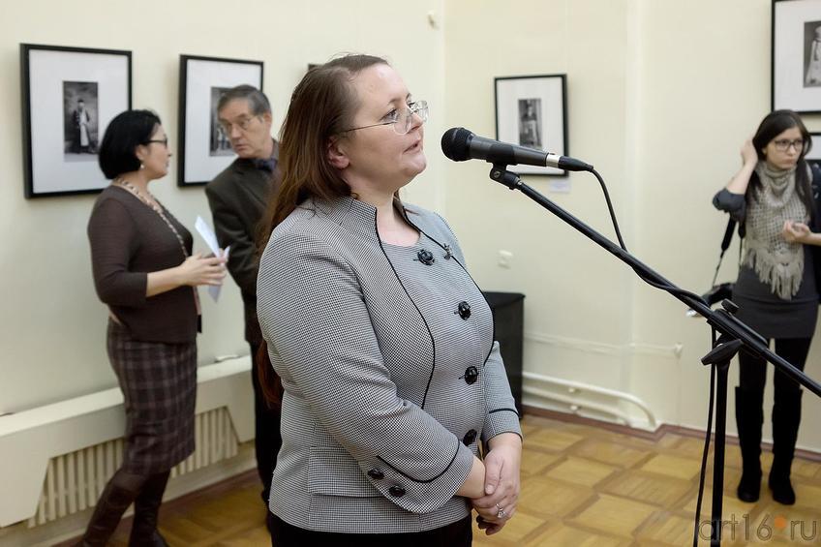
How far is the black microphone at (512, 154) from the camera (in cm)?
163.2
